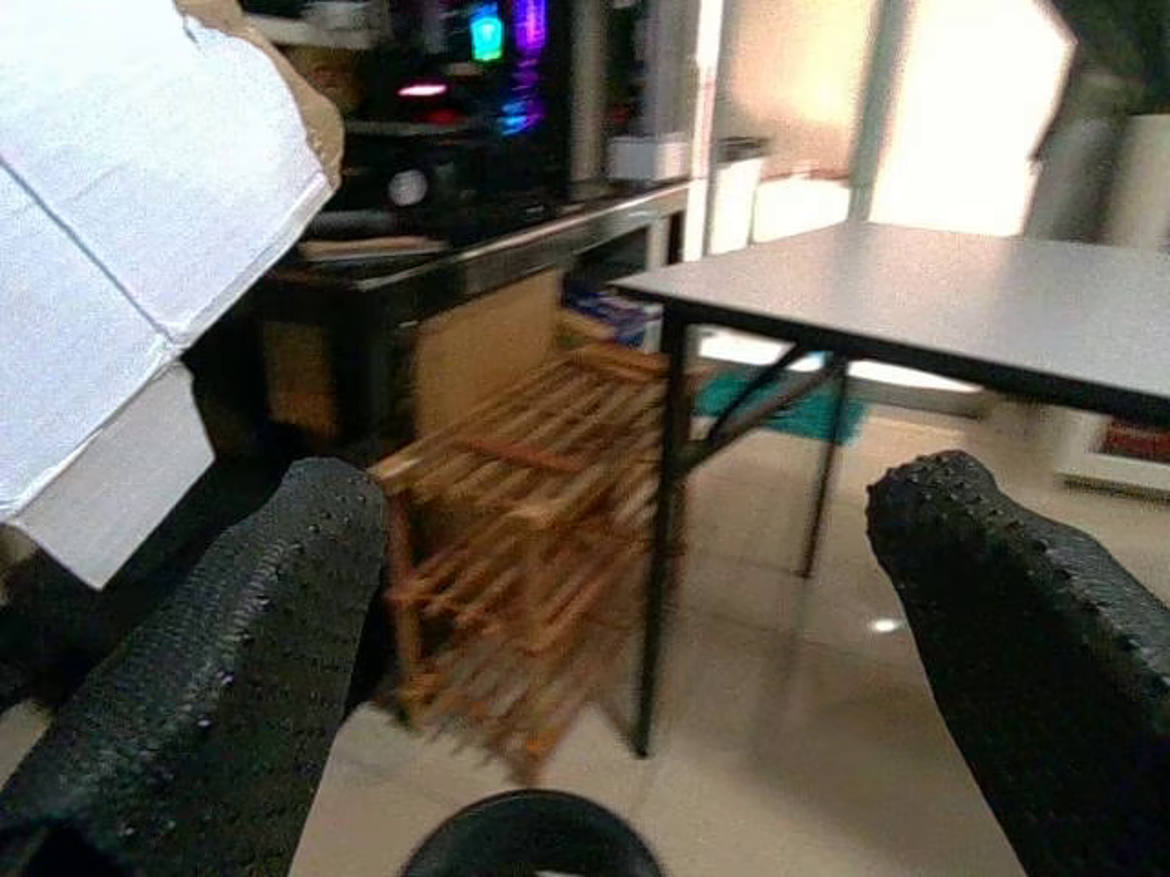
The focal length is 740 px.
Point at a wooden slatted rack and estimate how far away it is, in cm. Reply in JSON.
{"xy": [531, 547], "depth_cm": 81.5}
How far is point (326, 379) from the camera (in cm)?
90.6
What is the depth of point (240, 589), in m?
0.067
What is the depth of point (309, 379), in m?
1.008
